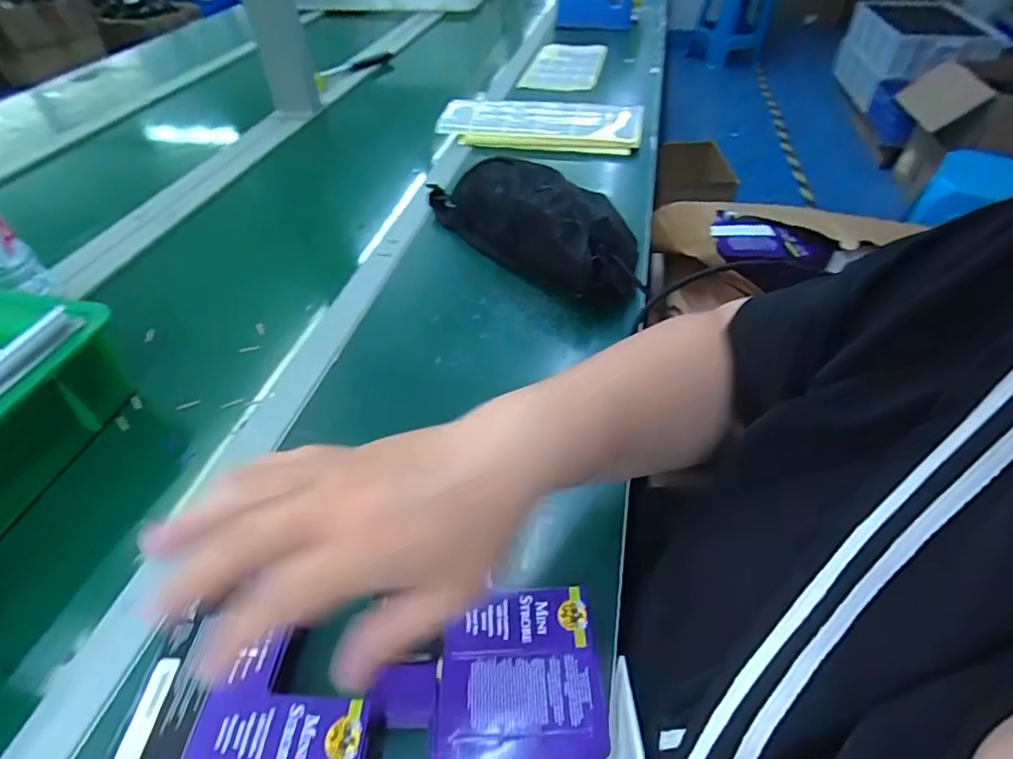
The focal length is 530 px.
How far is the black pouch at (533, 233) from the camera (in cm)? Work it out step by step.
Edge pixels: (428, 185), (633, 296)
Physical span ≈ 27.7 cm
Apparent span = √((633 - 428)² + (296 - 185)²) = 233 px
Distance from the camera = focal length × physical span / apparent span = 530 × 27.7 / 233 = 63.0 cm
